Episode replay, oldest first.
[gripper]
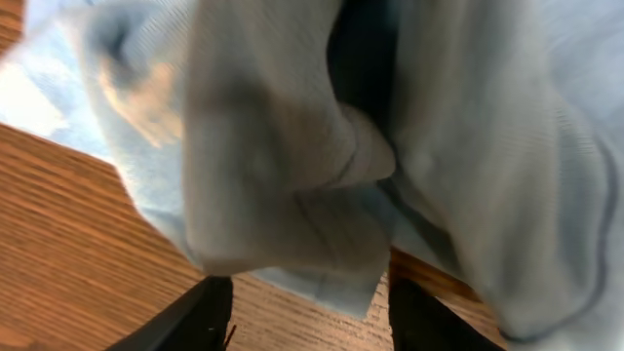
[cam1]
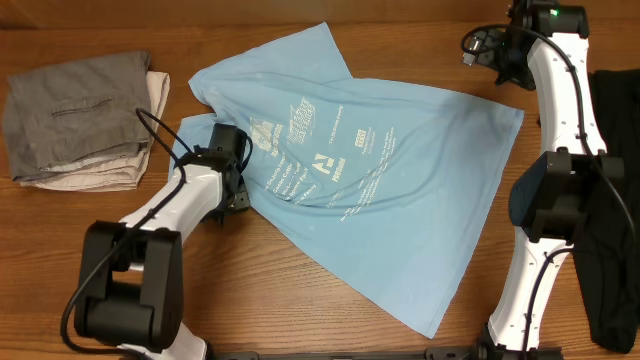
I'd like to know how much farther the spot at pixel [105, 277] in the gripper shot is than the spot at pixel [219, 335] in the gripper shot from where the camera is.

~3.4 cm

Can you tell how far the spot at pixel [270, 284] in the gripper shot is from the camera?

~10.3 cm

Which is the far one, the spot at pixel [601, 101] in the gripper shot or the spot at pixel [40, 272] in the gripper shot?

the spot at pixel [40, 272] in the gripper shot

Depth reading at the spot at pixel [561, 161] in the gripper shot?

~7.3 cm

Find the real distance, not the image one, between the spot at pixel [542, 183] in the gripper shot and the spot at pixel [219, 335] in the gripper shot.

~9.0 cm

